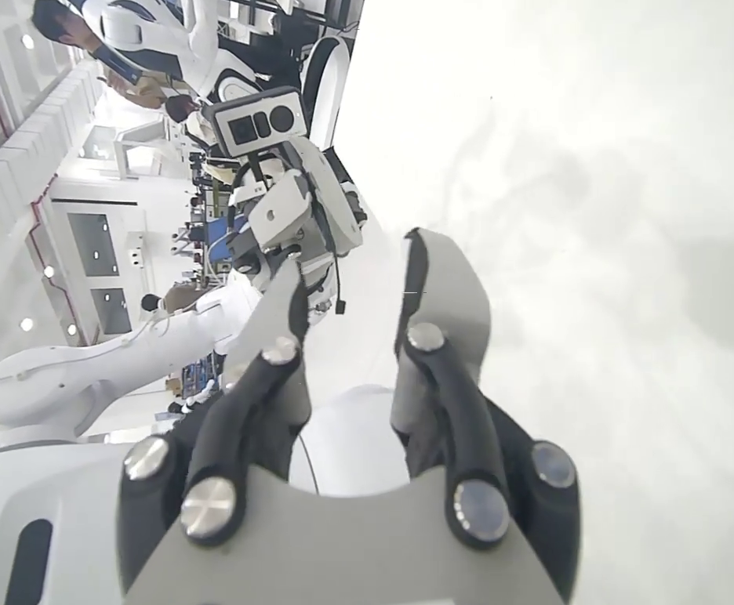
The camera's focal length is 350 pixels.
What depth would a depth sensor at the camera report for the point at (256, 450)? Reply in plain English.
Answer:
Looks like 7 cm.
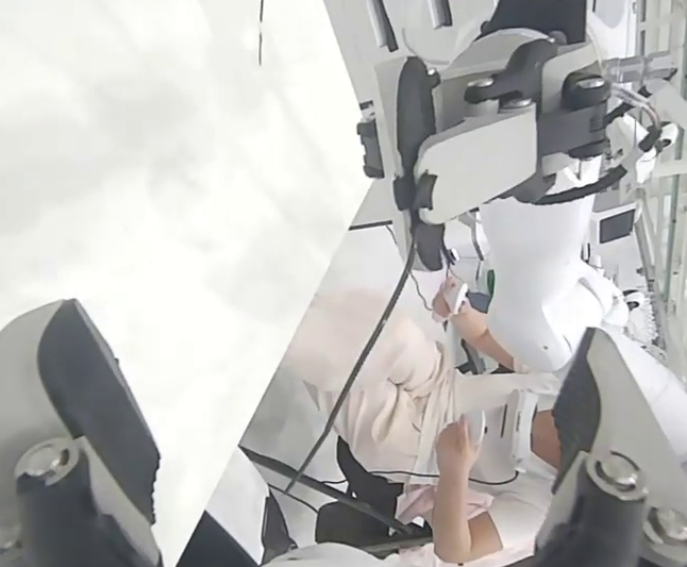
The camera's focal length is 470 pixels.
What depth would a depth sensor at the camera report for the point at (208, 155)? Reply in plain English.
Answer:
Looks like 38 cm.
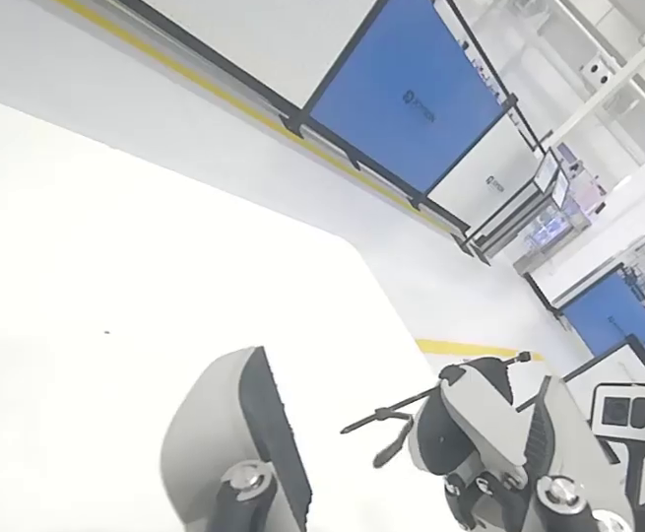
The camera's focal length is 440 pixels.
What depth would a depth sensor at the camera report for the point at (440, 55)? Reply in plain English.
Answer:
Looks like 250 cm.
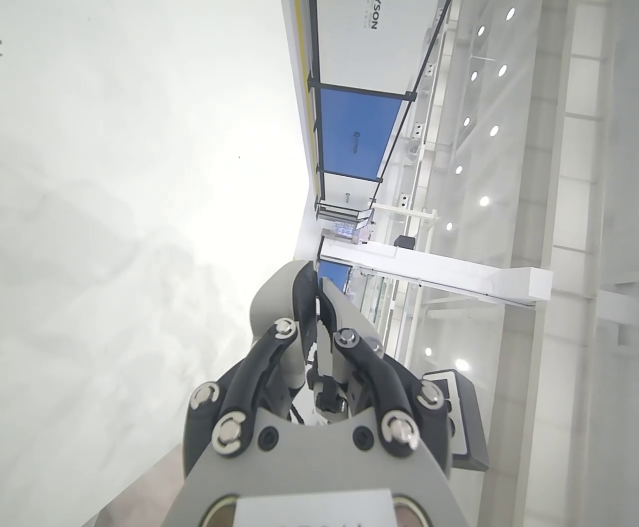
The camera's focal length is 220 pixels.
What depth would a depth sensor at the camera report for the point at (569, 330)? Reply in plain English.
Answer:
Looks like 244 cm.
